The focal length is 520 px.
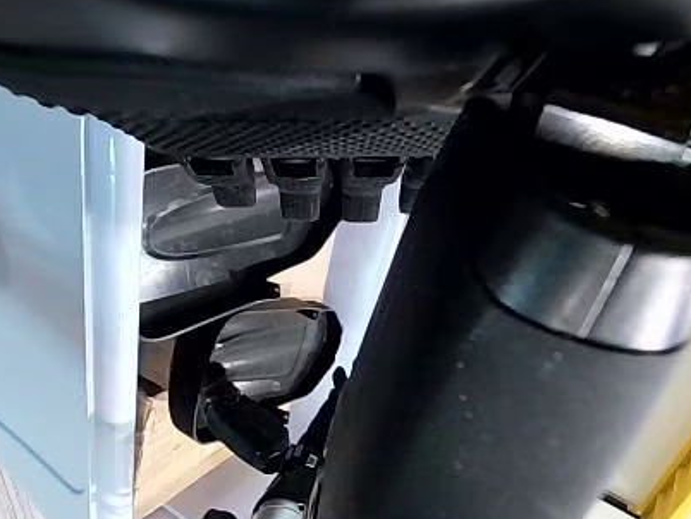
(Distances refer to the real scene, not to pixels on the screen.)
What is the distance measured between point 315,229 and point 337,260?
5.54 inches

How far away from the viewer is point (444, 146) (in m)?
0.065

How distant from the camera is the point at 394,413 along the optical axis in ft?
0.222

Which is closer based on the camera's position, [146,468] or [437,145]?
[437,145]

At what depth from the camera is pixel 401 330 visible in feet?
0.219

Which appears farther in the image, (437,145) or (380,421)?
(437,145)

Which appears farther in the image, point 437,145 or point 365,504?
point 437,145

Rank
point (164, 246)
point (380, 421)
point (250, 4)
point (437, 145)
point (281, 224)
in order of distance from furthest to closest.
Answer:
1. point (281, 224)
2. point (164, 246)
3. point (437, 145)
4. point (380, 421)
5. point (250, 4)

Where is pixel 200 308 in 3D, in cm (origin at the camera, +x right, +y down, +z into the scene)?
(-12.3, 4.1, 44.5)

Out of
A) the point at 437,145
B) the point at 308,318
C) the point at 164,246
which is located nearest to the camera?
the point at 437,145

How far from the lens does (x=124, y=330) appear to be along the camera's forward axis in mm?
327

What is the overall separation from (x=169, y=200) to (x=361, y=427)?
34.9 centimetres

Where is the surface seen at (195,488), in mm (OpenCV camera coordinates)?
(-179, 273, 629)

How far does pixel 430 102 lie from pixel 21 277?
0.433 m

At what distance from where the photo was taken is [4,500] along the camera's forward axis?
2.850ft

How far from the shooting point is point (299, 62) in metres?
0.053

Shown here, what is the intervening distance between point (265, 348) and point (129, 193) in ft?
0.966

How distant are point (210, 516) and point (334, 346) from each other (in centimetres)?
36.7

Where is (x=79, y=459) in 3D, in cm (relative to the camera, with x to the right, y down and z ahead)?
(-20.9, 15.7, 41.6)

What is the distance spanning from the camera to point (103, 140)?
0.270 m

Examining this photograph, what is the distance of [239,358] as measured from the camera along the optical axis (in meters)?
0.511

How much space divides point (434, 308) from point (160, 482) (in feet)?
1.980

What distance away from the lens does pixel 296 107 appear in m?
0.062
